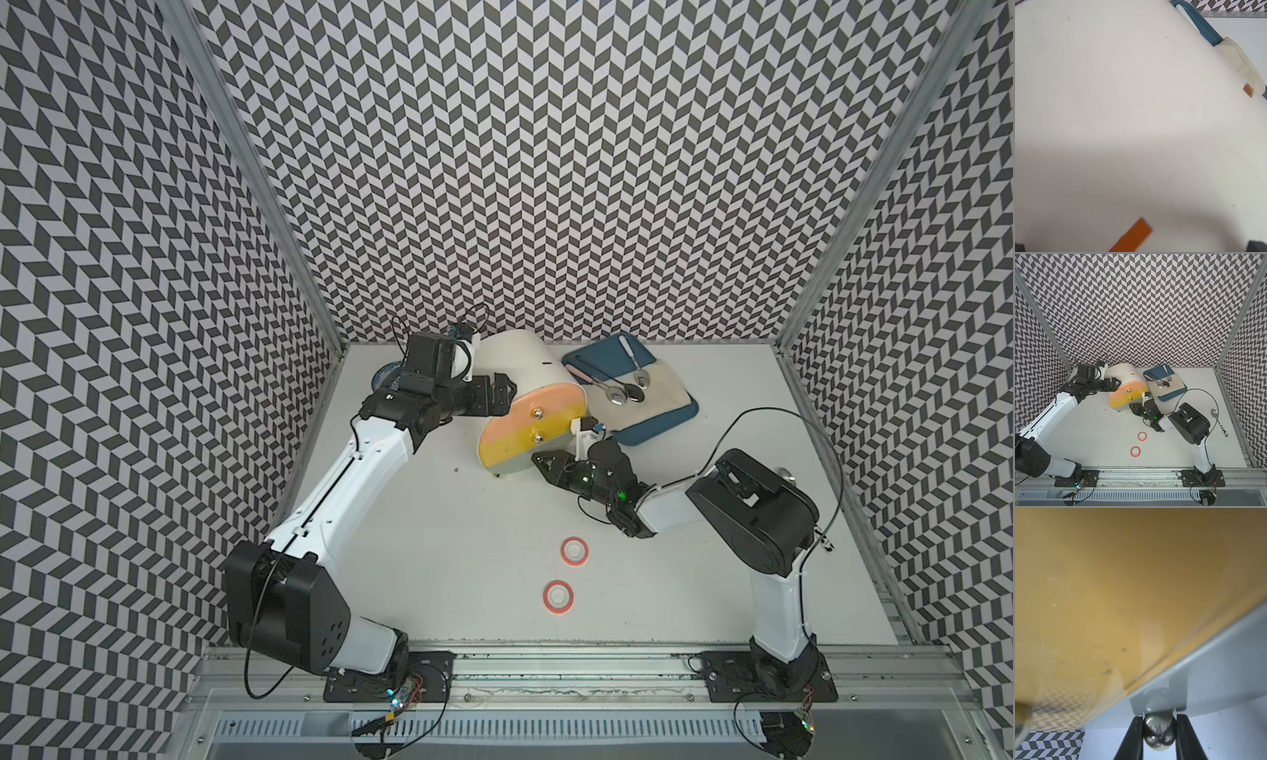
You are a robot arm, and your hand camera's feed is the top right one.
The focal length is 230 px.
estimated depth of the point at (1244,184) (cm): 12
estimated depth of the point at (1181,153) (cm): 11
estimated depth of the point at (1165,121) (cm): 12
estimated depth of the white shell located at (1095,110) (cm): 11
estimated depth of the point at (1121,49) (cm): 12
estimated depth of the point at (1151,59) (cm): 12
